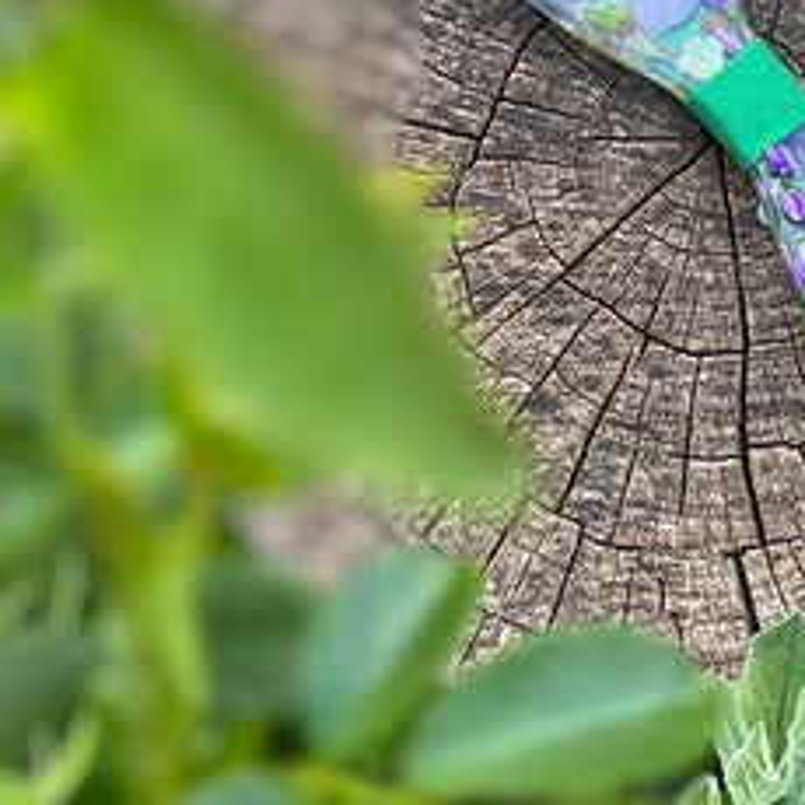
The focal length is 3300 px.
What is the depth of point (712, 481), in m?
0.537
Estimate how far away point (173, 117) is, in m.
0.303
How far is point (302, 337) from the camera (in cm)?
30.1
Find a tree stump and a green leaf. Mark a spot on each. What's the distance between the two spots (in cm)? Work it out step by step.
Tree stump: at (649, 201), depth ≈ 55.0 cm
Green leaf: at (243, 250), depth ≈ 30.1 cm
Gap in the image plane ≈ 2.7 cm
Depth gap = 55.0 − 30.1 = 24.9 cm
Distance = √(gap in the image plane² + depth gap²) = √(2.7² + 24.9²) = 25.0 cm
